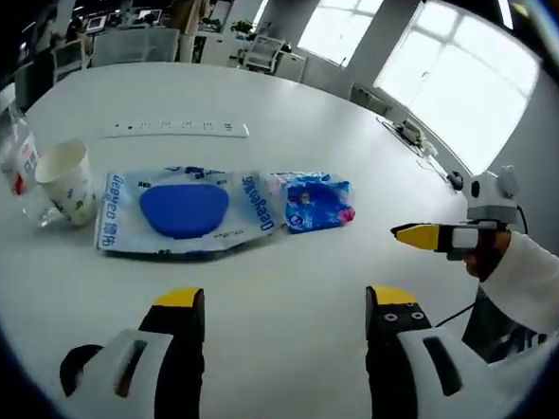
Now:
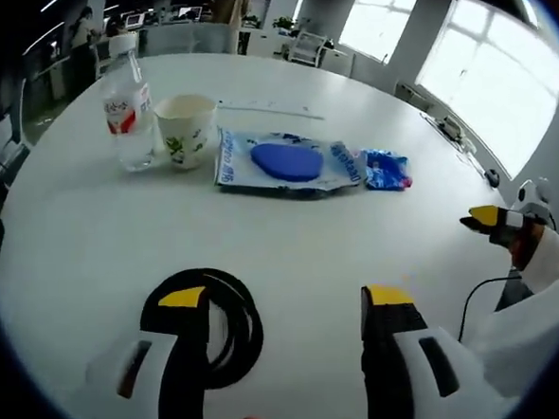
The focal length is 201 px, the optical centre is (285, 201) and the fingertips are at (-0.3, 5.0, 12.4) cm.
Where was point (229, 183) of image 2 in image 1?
[109, 247]
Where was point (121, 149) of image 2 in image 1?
[25, 203]
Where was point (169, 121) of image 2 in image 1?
[44, 184]
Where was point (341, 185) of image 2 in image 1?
[245, 239]
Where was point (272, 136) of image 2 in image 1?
[170, 173]
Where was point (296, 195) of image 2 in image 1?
[185, 258]
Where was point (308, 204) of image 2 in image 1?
[203, 266]
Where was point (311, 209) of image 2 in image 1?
[207, 272]
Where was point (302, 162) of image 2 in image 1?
[199, 209]
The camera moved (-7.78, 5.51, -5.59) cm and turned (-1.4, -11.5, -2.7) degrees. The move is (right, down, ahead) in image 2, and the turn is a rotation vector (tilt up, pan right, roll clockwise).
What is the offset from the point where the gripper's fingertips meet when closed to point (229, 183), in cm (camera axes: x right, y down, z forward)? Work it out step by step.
Same point in image 1: (109, 247)
Lens distortion: too large to triangulate
Estimated depth ≈ 22.1 cm
Right of the camera ≈ -6.3 cm
Down from the camera ≈ -2.1 cm
Offset = (right, down, depth) − fingertips = (-6.3, -2.1, 22.1) − (-0.3, 5.0, 12.4) = (-6.0, -7.1, 9.7) cm
Would the fingertips close on that exact spot? no
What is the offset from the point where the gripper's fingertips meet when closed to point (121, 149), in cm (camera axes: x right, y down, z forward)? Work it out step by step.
Same point in image 1: (25, 203)
Lens distortion: too large to triangulate
Estimated depth ≈ 17.6 cm
Right of the camera ≈ -19.8 cm
Down from the camera ≈ -6.3 cm
Offset = (right, down, depth) − fingertips = (-19.8, -6.3, 17.6) − (-0.3, 5.0, 12.4) = (-19.5, -11.3, 5.2) cm
Would the fingertips close on that exact spot? no
